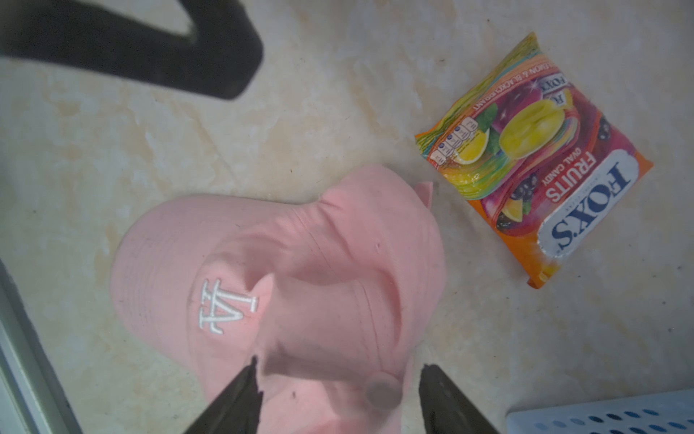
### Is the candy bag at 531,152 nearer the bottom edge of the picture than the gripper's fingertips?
No.

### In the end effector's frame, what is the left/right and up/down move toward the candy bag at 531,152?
The move is 14.2 cm right and 5.5 cm up.

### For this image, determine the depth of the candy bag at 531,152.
Roughly 18.4 cm.

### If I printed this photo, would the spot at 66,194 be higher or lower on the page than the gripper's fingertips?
In the photo, the spot at 66,194 appears higher than the gripper's fingertips.

